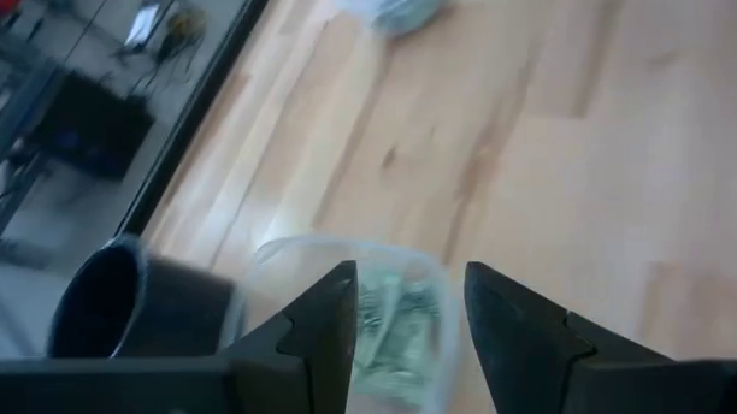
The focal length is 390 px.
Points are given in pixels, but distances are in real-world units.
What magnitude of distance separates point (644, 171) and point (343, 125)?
0.221 m

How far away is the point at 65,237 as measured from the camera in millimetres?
2487

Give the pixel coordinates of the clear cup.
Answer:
[398,327]

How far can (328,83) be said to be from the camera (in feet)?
1.217

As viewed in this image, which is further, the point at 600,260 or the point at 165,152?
the point at 165,152

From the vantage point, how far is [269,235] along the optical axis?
1.076 feet

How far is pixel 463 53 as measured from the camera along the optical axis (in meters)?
0.301

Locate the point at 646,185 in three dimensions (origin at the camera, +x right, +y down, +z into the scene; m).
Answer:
(0.146, -0.011, 0.200)

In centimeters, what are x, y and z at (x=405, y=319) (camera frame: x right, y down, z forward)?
(2.2, 6.7, 23.1)

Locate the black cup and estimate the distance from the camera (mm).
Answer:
(108, 296), 290 mm

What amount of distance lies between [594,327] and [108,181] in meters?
2.961

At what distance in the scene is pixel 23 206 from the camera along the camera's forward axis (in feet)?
9.598

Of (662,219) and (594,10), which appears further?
(594,10)

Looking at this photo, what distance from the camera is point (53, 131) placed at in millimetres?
2099

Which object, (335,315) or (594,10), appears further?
(594,10)

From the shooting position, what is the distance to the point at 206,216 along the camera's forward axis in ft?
1.259

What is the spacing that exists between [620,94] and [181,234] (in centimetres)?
38.7

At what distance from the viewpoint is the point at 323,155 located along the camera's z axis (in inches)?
13.17

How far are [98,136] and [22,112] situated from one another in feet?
1.120
